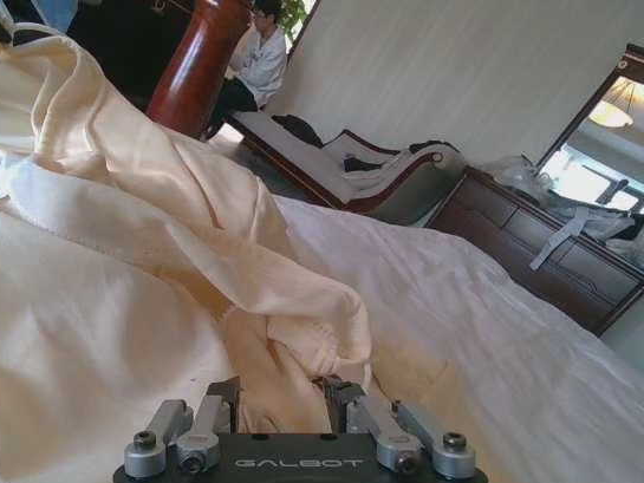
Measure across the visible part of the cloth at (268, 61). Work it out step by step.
True span: about 40.9 cm
Endpoints: (240, 80), (286, 50)
Span in pixels = sqrt((286 - 240)^2 + (80 - 50)^2) = 55 px
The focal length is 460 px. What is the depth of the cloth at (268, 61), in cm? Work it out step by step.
Distance = focal length * true span / span in pixels = 460 * 40.9 / 55 = 342.1 cm
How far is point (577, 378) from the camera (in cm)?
82.1
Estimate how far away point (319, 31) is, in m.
4.056
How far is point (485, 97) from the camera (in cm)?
324.0
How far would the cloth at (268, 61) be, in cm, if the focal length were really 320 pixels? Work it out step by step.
Distance = focal length * true span / span in pixels = 320 * 40.9 / 55 = 238.0 cm
